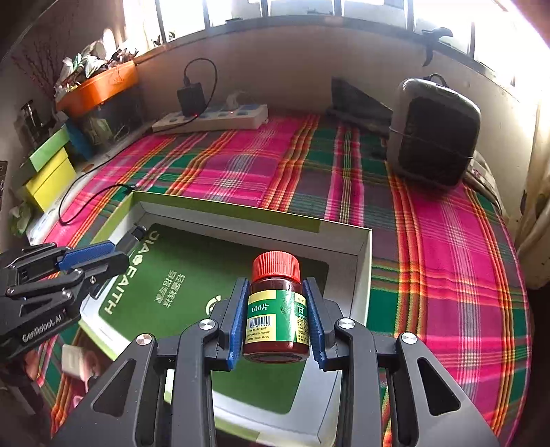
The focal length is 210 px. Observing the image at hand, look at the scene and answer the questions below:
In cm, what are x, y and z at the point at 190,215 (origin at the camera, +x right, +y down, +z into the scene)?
(-8.0, -1.5, 19.3)

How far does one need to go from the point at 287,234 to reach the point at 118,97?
1.939 ft

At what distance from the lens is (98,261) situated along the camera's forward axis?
0.381ft

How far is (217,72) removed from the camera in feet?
1.195

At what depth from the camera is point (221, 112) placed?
14.16 inches

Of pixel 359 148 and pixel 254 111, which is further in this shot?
pixel 254 111

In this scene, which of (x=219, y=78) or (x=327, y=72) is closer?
(x=327, y=72)

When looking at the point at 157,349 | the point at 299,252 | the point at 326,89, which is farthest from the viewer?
the point at 326,89

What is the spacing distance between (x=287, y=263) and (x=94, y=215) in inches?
12.39

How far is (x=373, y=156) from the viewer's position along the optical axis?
0.271 metres

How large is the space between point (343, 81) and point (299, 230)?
32.6 centimetres

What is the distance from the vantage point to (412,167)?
213 mm

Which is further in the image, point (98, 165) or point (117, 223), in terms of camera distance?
point (98, 165)

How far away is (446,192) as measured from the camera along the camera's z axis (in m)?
0.220

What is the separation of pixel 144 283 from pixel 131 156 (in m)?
0.325

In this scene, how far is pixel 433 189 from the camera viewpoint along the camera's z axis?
223 mm

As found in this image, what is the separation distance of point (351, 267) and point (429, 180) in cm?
17.4

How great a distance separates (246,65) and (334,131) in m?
0.240

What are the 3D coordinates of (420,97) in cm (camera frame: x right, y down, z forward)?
(16.0, -14.4, 15.3)

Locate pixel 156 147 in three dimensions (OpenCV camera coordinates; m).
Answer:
(-0.234, -0.166, 0.351)

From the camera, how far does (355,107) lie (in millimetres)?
325

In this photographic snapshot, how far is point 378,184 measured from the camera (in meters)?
0.231

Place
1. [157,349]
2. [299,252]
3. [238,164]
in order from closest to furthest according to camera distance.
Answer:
[157,349] < [299,252] < [238,164]
